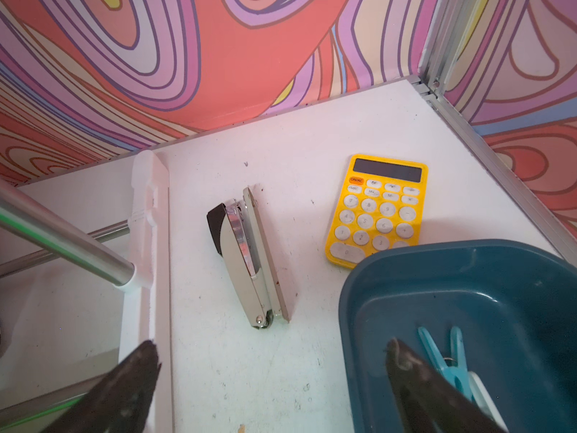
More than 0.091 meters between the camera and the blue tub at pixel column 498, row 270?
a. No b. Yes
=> b
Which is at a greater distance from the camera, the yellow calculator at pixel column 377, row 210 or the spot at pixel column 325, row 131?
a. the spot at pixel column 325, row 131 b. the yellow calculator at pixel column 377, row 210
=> a
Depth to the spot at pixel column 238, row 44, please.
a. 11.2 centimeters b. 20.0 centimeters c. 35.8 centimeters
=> c
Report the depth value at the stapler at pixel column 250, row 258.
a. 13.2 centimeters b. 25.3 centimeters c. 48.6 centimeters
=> b
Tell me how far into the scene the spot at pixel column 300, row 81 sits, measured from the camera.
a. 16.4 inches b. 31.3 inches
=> a
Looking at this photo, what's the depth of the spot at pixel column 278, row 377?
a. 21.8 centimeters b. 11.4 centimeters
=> a
